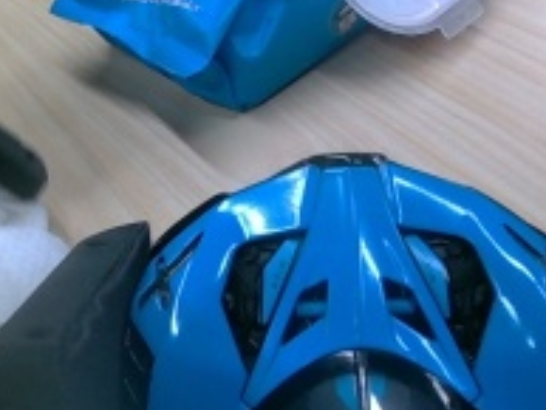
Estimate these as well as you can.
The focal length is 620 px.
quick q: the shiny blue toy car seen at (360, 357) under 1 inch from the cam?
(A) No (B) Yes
A
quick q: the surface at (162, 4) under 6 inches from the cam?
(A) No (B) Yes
A
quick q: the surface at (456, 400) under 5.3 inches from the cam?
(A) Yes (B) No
A
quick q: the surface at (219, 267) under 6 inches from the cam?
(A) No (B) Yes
B
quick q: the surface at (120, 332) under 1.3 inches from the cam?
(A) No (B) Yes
A
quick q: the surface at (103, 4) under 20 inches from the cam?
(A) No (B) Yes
B
